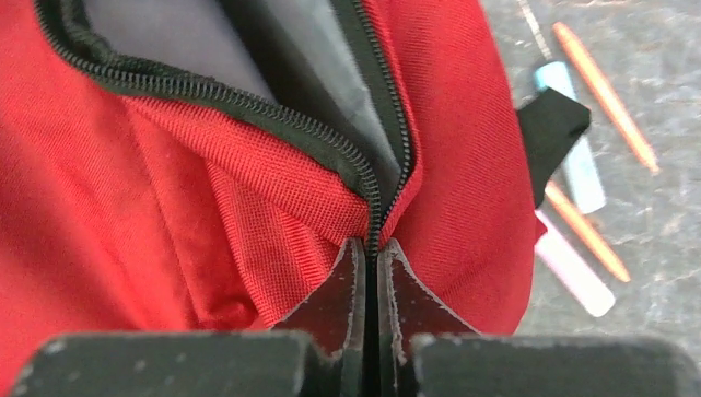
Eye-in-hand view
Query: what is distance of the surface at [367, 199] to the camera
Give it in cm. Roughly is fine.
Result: 14 cm
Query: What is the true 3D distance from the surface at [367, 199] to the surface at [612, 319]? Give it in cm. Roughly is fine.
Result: 33 cm
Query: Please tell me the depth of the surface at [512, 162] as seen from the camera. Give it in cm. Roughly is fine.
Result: 19 cm
